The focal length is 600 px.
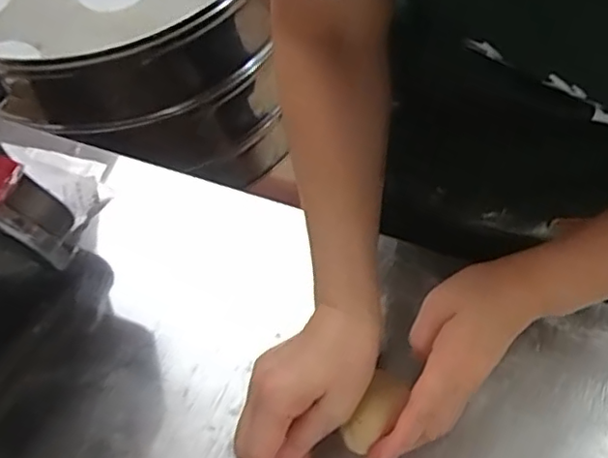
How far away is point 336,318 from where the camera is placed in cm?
39.2

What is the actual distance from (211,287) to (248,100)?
0.902 ft

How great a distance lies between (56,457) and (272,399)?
1.289 feet

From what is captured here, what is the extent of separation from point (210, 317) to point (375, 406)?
0.396 m

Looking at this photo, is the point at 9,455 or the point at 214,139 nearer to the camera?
the point at 9,455

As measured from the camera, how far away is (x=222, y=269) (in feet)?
2.510

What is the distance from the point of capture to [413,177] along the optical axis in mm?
496

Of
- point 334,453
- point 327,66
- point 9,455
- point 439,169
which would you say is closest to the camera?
point 327,66

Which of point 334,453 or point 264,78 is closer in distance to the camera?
point 334,453

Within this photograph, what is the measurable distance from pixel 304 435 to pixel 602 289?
209 millimetres

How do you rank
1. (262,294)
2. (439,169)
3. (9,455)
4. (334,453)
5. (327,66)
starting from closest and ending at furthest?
(327,66)
(334,453)
(439,169)
(9,455)
(262,294)

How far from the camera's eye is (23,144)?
0.608 metres

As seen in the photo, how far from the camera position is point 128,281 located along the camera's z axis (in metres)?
0.702

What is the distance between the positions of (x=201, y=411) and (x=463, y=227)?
0.823 feet

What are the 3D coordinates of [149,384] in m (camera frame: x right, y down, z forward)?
(-0.167, 0.173, 0.721)

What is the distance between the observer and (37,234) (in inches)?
20.30

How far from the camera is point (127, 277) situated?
0.702m

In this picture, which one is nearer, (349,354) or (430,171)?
(349,354)

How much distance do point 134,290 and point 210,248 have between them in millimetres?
94

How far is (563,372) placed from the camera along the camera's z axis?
1.471 ft

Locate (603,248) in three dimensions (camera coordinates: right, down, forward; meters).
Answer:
(0.189, 0.013, 0.356)

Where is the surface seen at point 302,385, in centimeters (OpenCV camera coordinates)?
(0.1, 9.7, 38.3)

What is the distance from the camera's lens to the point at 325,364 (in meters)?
0.387
